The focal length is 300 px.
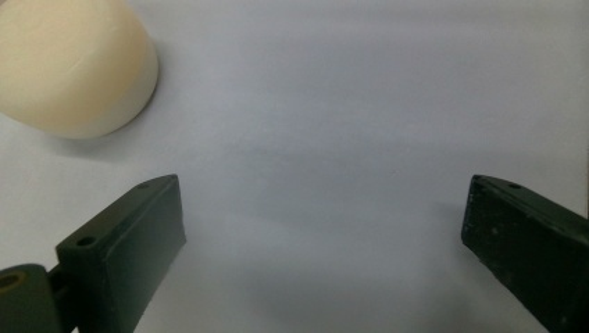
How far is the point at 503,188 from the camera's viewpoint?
7.6 centimetres

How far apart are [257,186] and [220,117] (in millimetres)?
37

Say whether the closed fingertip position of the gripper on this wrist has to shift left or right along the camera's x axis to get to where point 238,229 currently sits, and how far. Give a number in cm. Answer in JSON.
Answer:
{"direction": "left", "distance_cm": 3.1}

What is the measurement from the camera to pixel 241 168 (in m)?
0.128

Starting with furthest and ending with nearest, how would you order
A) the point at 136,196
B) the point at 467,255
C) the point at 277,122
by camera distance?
the point at 277,122
the point at 467,255
the point at 136,196

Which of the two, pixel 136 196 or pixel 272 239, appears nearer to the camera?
pixel 136 196

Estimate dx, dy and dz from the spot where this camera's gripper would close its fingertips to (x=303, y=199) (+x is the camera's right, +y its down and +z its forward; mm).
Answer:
(-5, 7, 9)

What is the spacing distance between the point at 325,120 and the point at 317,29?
46mm

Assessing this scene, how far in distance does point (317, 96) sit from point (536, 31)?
0.094 m

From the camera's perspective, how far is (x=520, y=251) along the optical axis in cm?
7.0

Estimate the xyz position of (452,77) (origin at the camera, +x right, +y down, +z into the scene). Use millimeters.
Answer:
(66, -37, 125)

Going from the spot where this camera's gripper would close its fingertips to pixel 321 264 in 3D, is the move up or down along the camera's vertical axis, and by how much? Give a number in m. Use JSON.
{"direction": "down", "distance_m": 0.031}

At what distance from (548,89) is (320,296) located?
0.119m

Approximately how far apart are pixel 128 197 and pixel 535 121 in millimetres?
143

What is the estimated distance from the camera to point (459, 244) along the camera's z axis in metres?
0.108

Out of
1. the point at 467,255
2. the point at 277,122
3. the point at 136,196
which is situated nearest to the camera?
the point at 136,196

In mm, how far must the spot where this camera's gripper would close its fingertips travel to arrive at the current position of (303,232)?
21

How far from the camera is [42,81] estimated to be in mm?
110

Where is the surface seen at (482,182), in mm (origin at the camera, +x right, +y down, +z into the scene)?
(51, 4, 80)

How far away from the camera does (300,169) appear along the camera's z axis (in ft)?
0.408

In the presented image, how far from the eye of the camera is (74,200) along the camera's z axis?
0.447 ft

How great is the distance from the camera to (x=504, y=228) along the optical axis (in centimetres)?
7.3

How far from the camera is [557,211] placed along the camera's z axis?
6.7 centimetres

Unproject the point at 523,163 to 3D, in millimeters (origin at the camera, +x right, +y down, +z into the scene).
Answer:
(86, -1, 112)

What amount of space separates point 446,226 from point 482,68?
0.068 metres

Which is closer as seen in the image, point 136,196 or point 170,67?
point 136,196

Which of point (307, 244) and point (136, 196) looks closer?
point (136, 196)
